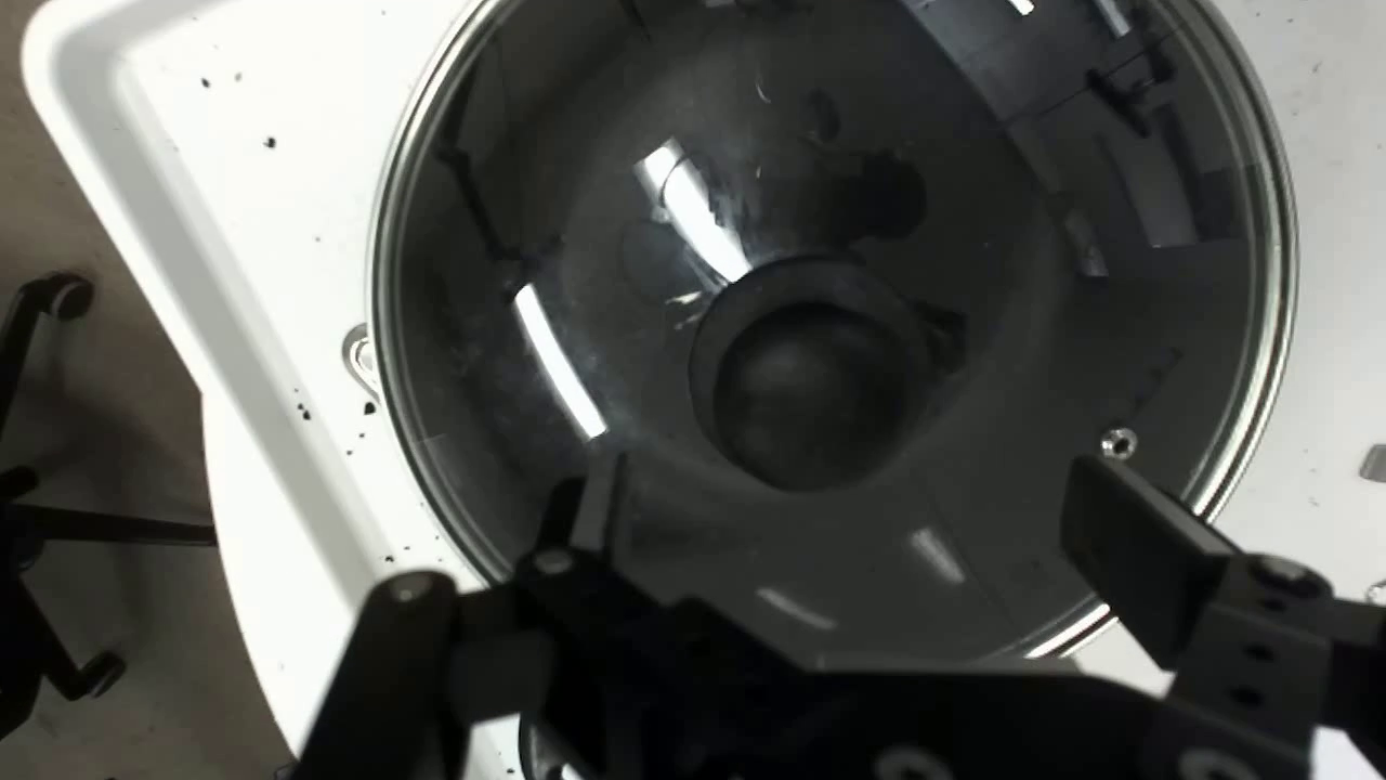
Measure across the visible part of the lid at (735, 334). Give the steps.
Real size ≈ 26.8 cm
Edge pixels: (375, 334), (1286, 334)
Size in the image = 1286 - 375 = 911 px
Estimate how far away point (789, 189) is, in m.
0.314
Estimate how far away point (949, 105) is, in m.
0.291
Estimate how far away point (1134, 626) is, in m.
0.136
